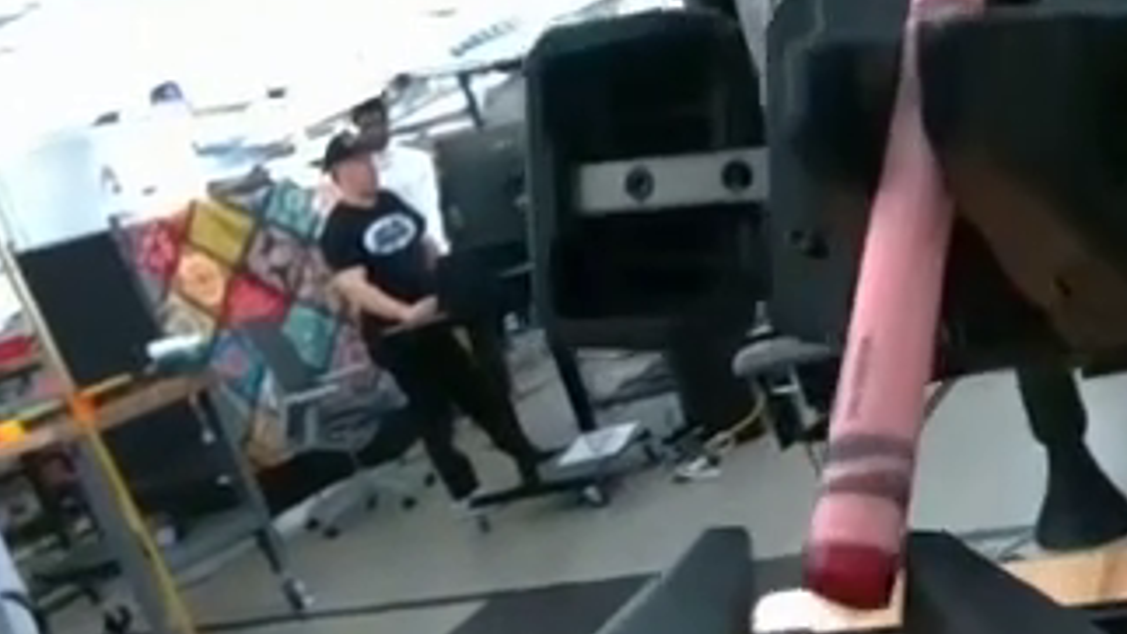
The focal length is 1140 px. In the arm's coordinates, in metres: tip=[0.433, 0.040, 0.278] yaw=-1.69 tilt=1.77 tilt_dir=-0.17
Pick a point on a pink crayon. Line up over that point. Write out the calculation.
Pink crayon: at (852, 551)
Going straight down, the gripper lands at: (832, 579)
Gap right in the picture ≈ 0.002 m
Gap up in the picture ≈ -0.002 m
Picture right, in the arm's axes = (cos(yaw), sin(yaw)) = (cos(-1.69), sin(-1.69)) = (-0.119, -0.993)
Picture up, in the arm's axes = (-sin(yaw), cos(yaw)) = (0.993, -0.119)
Move = gap right · picture right + gap up · picture up = 0.002 · (-0.119, -0.993) + (-0.002) · (0.993, -0.119) = (-0.002, -0.002) m
Target = tip + move = (0.433, 0.040) + (-0.002, -0.002) = (0.431, 0.038) m
Distance to move = √((-0.002)² + (-0.002)²) = 0.003 m
Lined up before the move (within 0.02 m)? 0.003 < 0.02, so yes
